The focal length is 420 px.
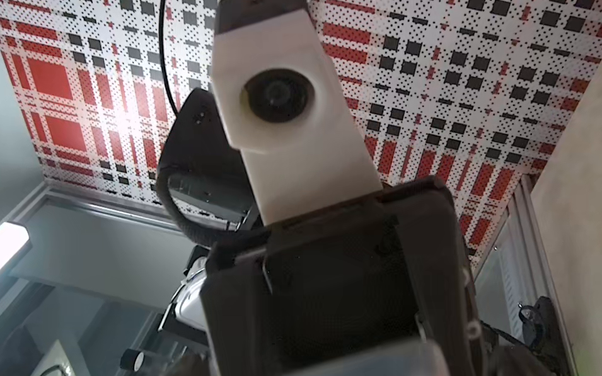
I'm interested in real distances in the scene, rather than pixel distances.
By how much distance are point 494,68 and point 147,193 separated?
2.392 ft

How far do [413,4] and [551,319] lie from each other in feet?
1.39

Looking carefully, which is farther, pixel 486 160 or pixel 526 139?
pixel 486 160

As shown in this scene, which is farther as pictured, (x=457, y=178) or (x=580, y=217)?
(x=457, y=178)

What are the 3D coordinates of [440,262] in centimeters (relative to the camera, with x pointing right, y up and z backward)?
(4.5, -2.2, -13.3)

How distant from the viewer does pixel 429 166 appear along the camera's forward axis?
0.72m

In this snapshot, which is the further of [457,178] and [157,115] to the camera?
[157,115]

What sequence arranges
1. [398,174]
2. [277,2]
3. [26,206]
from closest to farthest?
[277,2] < [398,174] < [26,206]

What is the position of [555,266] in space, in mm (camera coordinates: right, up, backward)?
(331, -94, -525)

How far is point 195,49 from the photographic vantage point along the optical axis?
69.6cm

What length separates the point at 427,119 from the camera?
0.66m

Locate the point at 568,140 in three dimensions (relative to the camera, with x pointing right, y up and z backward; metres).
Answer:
(0.370, 0.061, -0.541)

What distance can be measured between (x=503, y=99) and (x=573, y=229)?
0.21 metres

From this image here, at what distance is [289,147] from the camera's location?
0.15m

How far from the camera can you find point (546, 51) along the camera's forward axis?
0.55 meters

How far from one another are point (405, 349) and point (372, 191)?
3.41 inches

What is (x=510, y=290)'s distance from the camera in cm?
64.7

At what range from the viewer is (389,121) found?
680mm

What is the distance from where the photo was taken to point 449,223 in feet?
0.46

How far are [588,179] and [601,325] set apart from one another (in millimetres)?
157

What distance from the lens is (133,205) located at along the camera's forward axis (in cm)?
99.1

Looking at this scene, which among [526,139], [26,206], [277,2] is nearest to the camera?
[277,2]

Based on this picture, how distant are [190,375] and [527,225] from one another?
65.4cm
